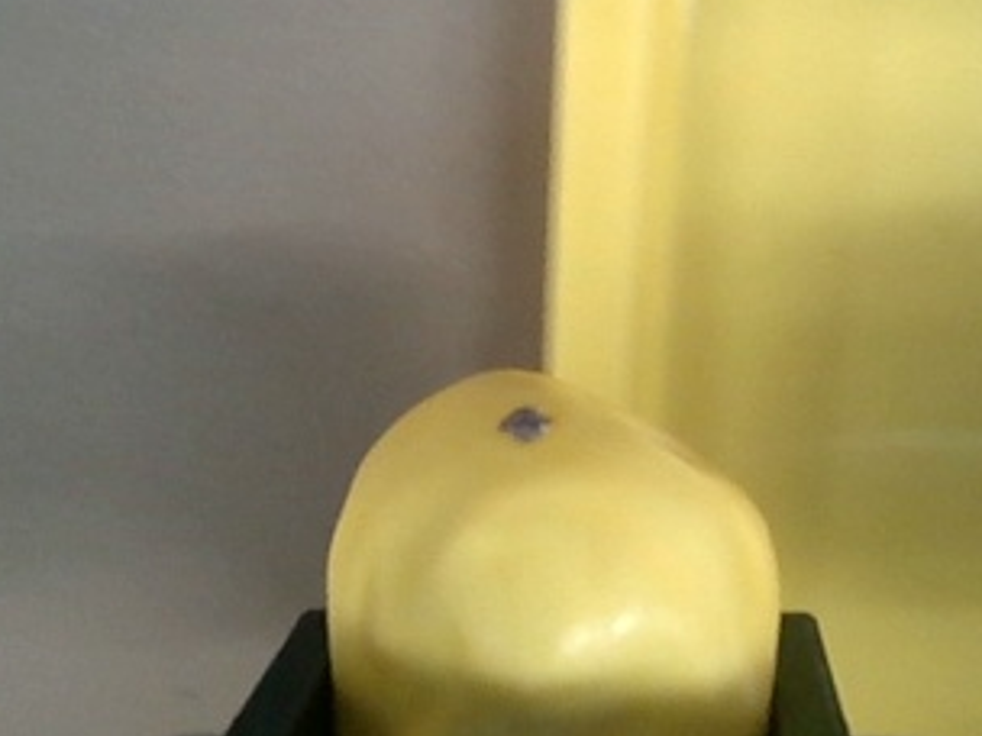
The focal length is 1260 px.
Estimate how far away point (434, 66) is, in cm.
23.7
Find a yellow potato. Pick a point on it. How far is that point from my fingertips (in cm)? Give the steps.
Where the fingertips would meet: at (557, 732), depth ≈ 16.4 cm
Yellow potato: at (553, 682), depth ≈ 13.1 cm
Ahead = object depth − fingertip depth = 13.1 − 16.4 = -3.3 cm
Right of the fingertips ≈ 0.2 cm
Down from the fingertips ≈ -1.8 cm
Straight-line distance = √(ahead² + right² + down²) = √((-3.3)² + 0.2² + (-1.8)²) = 3.8 cm
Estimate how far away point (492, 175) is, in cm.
24.5
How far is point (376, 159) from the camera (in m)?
0.242
